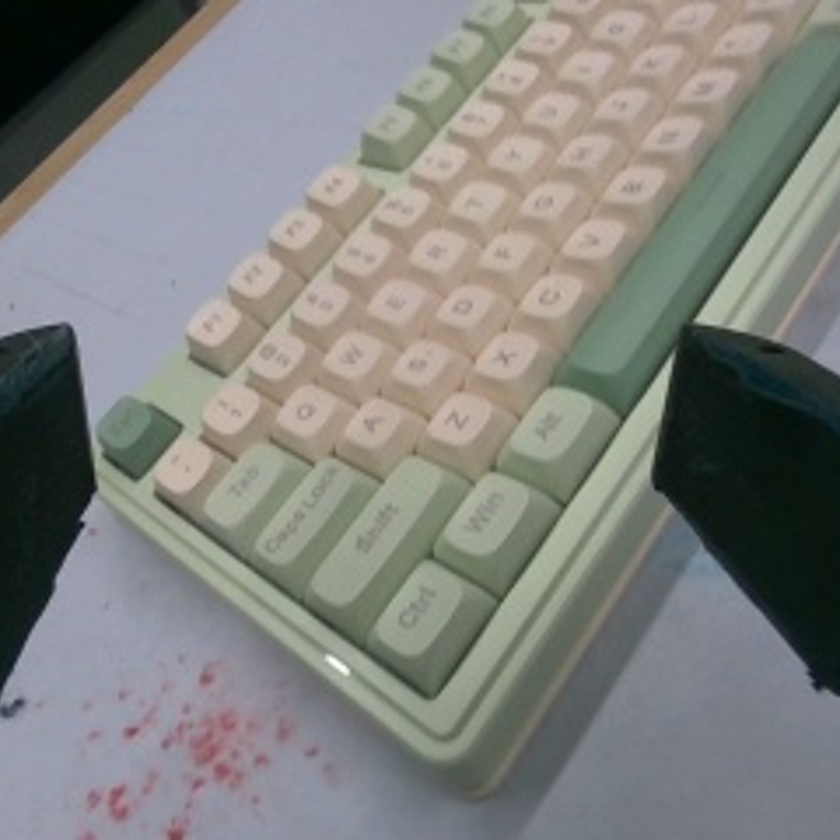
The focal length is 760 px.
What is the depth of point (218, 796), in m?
0.17
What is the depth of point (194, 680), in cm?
19.5
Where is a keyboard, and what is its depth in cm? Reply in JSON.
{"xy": [376, 453], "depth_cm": 17.3}
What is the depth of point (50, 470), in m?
0.09
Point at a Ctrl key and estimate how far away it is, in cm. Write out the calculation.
Location: (432, 621)
Opposite edges: (400, 669), (460, 579)
Size in the image = √((460 - 400)² + (669 - 579)²) = 108 px
Actual size ≈ 2.0 cm
Depth = focal length × actual size / size in the image = 760 × 2.0 / 108 = 14.1 cm
